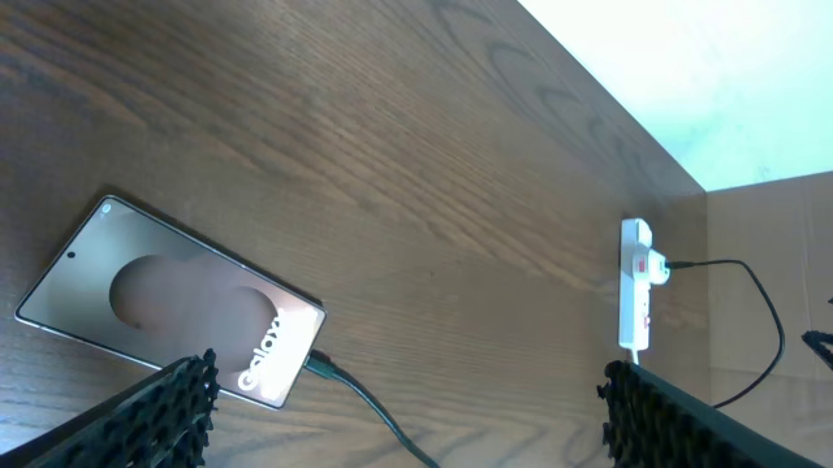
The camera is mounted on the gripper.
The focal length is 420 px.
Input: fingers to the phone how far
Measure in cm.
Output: 22.5
